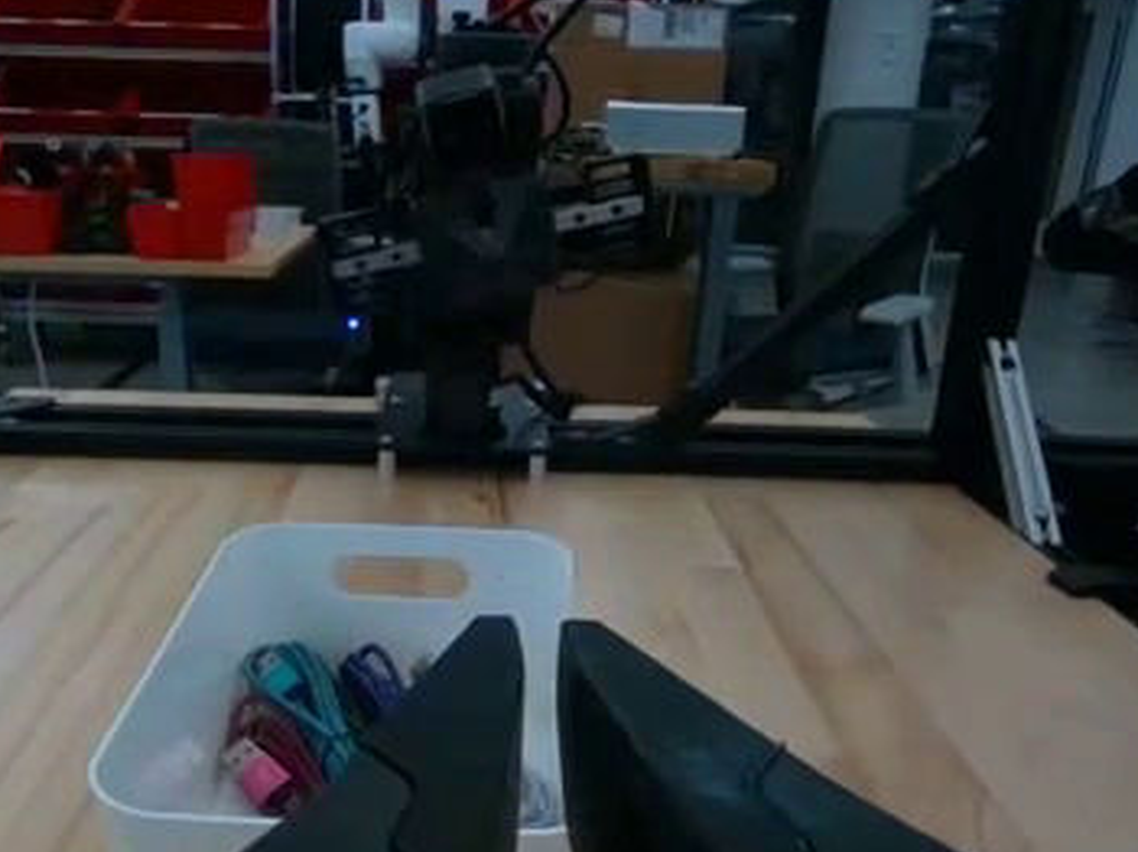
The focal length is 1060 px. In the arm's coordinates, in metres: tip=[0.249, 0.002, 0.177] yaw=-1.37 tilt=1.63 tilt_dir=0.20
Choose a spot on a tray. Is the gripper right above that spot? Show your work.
Tray: pixel (177, 749)
Going straight down, the gripper lands: below the picture
Offset right in the picture ≈ -0.102 m
Offset up in the picture ≈ 0.220 m
Picture right, in the arm's axes = (cos(yaw), sin(yaw)) = (cos(-1.37), sin(-1.37)) = (0.199, -0.980)
Picture up, in the arm's axes = (-sin(yaw), cos(yaw)) = (0.980, 0.199)
Move = offset right × picture right + offset up × picture up = -0.102 × (0.199, -0.980) + 0.220 × (0.980, 0.199) = (0.195, 0.144) m
Target = tip + move = (0.249, 0.002) + (0.195, 0.144) = (0.444, 0.146) m
Distance to move = √(0.195² + 0.144²) = 0.242 m
Lined up (within 0.02 m)? 0.242 ≥ 0.02, so no
